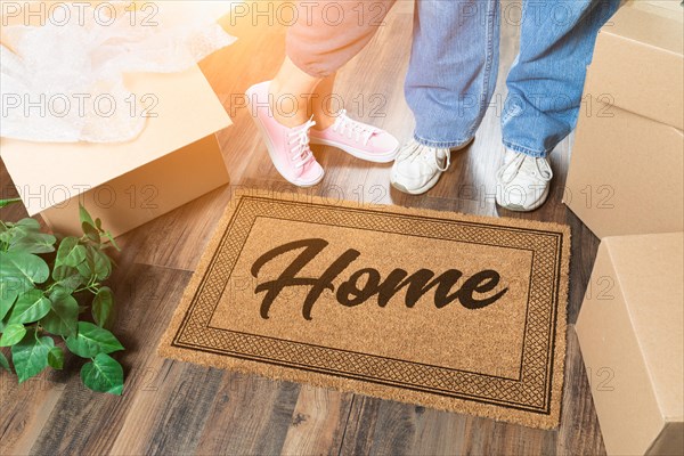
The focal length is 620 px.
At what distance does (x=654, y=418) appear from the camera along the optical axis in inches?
29.9

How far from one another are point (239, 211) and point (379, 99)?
48 cm

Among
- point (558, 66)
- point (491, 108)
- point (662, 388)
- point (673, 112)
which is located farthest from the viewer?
point (491, 108)

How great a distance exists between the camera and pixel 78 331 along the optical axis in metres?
1.03

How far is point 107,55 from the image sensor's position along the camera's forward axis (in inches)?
48.8

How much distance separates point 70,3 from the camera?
4.01 ft

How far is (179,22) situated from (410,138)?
57cm

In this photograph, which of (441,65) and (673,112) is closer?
(673,112)

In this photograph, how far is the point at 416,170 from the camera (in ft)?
4.28

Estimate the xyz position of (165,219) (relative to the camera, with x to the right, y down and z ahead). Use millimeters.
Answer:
(-375, -18, 1323)

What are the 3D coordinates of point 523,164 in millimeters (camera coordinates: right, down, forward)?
(372, -129, 1271)

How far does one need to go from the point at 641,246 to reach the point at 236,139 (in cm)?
94

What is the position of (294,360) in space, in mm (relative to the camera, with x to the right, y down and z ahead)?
(-81, 228, 1065)

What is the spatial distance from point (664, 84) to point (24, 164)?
3.45 ft

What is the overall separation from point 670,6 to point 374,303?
68cm

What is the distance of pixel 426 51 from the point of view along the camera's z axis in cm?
114

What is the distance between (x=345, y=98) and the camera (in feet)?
5.13

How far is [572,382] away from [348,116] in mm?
794

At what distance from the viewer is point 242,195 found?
1351 mm

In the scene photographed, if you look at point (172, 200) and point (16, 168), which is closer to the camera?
point (16, 168)

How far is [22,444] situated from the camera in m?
1.00

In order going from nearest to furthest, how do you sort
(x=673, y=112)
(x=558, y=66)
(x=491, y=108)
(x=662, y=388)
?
(x=662, y=388) → (x=673, y=112) → (x=558, y=66) → (x=491, y=108)

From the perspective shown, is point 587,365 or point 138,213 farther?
point 138,213
